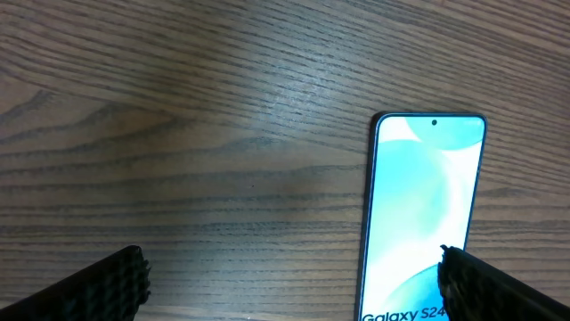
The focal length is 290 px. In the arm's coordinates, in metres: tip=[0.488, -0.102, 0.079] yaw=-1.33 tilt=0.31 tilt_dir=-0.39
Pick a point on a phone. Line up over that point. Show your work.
Phone: at (426, 145)
Spot straight below the gripper: (258, 188)
Gap right in the image: about 0.100 m
Gap up in the image: about 0.027 m
Image right, in the arm's axes = (cos(yaw), sin(yaw)) = (cos(-1.33), sin(-1.33)) = (0.238, -0.971)
Image up, in the arm's axes = (-sin(yaw), cos(yaw)) = (0.971, 0.238)
Move = gap right * image right + gap up * image up = 0.100 * (0.238, -0.971) + 0.027 * (0.971, 0.238) = (0.050, -0.091) m
Target = tip + move = (0.488, -0.102) + (0.050, -0.091) = (0.538, -0.193) m
Distance to move = sqrt(0.050^2 + (-0.091)^2) = 0.104 m
Lined up before the move (within 0.02 m)? 0.104 >= 0.02, so no
